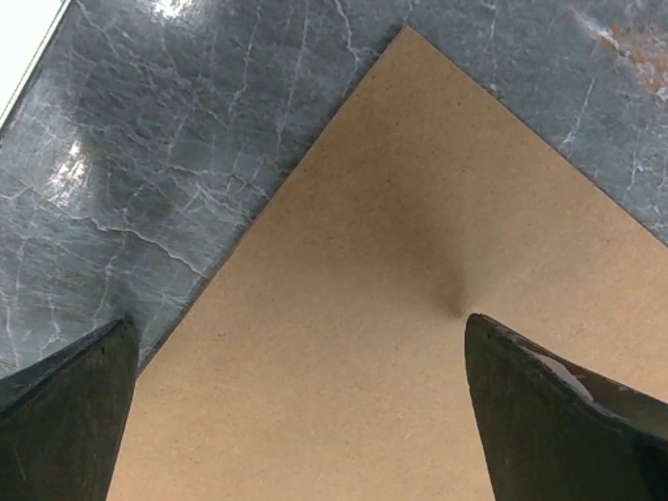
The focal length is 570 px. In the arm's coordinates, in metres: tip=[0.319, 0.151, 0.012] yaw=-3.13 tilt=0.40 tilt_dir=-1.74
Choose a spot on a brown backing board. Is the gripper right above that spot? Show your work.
Brown backing board: pixel (302, 462)
Spot straight below the gripper: (297, 320)
Offset right in the image ≈ 0.001 m
Offset up in the image ≈ -0.056 m
Image right, in the arm's axes = (cos(yaw), sin(yaw)) = (cos(-3.13), sin(-3.13)) = (-1.000, -0.012)
Image up, in the arm's axes = (-sin(yaw), cos(yaw)) = (0.012, -1.000)
Move = offset right * image right + offset up * image up = 0.001 * (-1.000, -0.012) + (-0.056) * (0.012, -1.000) = (-0.002, 0.056) m
Target = tip + move = (0.319, 0.151) + (-0.002, 0.056) = (0.317, 0.207) m
Distance to move = sqrt((-0.002)^2 + 0.056^2) = 0.056 m
Lined up (within 0.02 m)? 0.056 >= 0.02, so no
